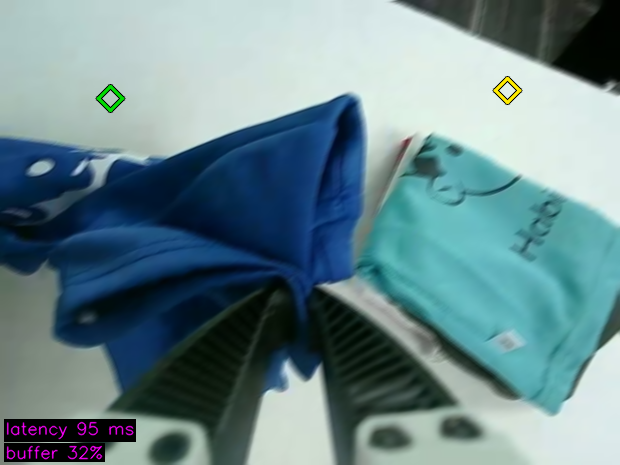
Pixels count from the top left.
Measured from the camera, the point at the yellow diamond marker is 415 mm away.
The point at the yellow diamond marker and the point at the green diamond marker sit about 350 mm from each other.
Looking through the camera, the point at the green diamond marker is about 345 mm away.
